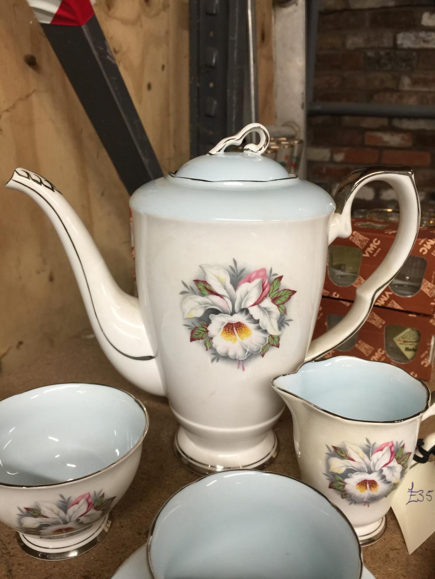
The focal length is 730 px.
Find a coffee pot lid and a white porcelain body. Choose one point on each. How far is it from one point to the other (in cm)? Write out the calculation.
Coffee pot lid: pixel (236, 161), depth ~ 39.9 cm
White porcelain body: pixel (187, 361), depth ~ 40.5 cm
Difference in the image plane ~ 11.4 cm
Depth difference = 40.5 - 39.9 = 0.6 cm
Total distance = sqrt(difference in the image plane**2 + depth difference**2) = sqrt(11.4**2 + 0.6**2) = 11.4 cm
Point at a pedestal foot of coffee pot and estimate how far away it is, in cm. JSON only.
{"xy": [225, 455], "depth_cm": 44.3}
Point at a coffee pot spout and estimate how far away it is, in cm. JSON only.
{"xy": [98, 288], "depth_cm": 43.4}
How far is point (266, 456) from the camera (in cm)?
45.1
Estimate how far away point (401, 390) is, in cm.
41.6
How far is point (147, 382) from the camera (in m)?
0.439
